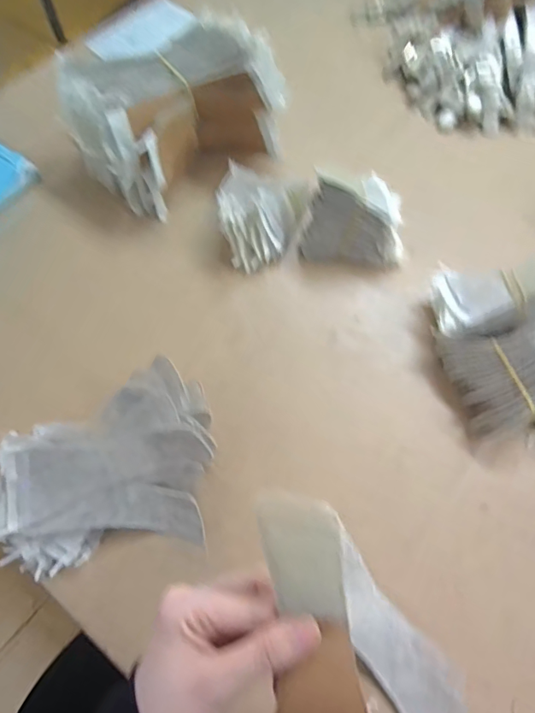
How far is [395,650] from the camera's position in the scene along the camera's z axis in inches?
14.36

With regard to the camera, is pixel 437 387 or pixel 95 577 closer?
pixel 95 577

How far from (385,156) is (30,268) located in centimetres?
43.0

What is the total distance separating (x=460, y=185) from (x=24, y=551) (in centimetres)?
57.8

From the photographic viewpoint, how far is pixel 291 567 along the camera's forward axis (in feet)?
0.782

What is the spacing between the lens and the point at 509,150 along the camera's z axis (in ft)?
1.956

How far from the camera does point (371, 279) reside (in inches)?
20.40

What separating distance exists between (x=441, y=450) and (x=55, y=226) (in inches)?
18.83

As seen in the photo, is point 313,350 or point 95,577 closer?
point 95,577

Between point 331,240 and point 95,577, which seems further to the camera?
point 331,240

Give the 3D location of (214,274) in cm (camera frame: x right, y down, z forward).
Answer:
(-5.7, -8.9, 52.5)

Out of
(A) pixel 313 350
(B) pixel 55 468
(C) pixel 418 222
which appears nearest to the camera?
(B) pixel 55 468

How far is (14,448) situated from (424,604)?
1.134 ft

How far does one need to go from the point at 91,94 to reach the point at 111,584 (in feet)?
1.535

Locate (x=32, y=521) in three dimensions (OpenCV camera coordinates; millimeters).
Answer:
(-186, 131, 384)

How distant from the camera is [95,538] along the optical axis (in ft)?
1.326

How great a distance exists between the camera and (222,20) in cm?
53.8

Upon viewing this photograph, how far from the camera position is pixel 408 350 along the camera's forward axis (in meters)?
0.477

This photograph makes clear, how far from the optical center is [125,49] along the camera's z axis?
2.123ft

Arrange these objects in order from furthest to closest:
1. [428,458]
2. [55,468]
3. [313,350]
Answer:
[313,350] → [428,458] → [55,468]

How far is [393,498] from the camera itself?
1.393 ft

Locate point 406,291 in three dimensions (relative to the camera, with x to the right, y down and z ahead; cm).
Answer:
(14.5, -6.8, 50.7)

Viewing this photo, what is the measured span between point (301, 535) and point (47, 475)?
0.233m
